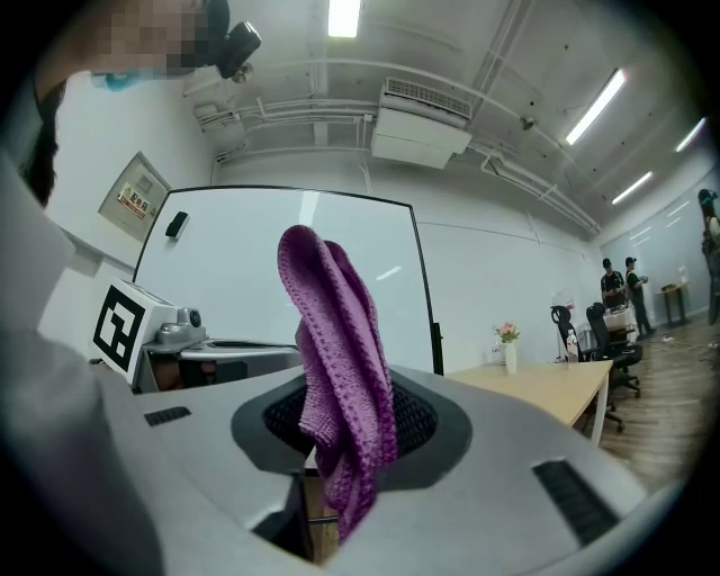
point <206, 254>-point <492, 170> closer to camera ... Point <206, 254>
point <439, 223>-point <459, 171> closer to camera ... Point <439, 223>
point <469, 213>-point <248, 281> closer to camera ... Point <248, 281>
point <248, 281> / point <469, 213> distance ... 7.3 ft
